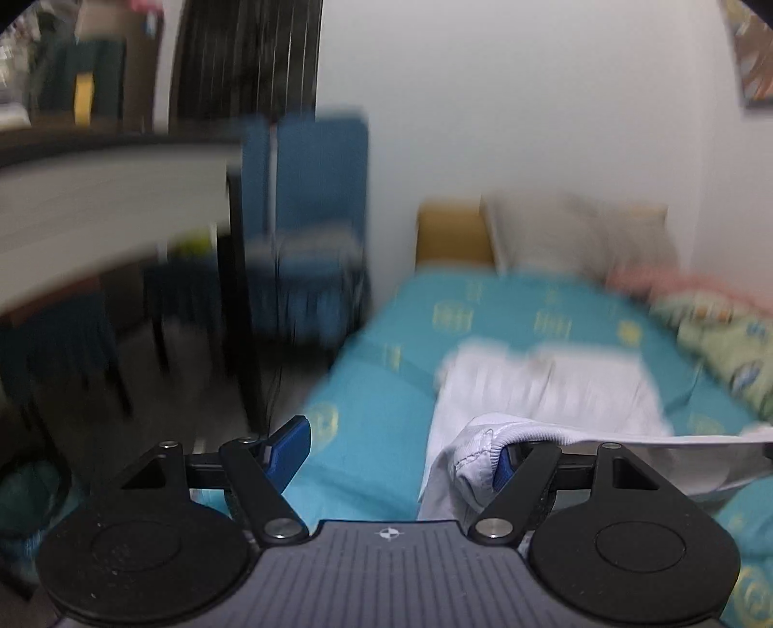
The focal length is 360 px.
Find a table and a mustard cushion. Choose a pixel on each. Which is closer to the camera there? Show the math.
Table: pixel (111, 193), depth ≈ 38.5 cm
Mustard cushion: pixel (454, 235), depth ≈ 110.3 cm
Comparison: 38.5 < 110.3
Closer: table
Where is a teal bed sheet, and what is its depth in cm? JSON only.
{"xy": [367, 435], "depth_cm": 36.4}
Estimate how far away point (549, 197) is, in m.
1.017
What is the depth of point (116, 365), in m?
0.912
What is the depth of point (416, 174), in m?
1.200
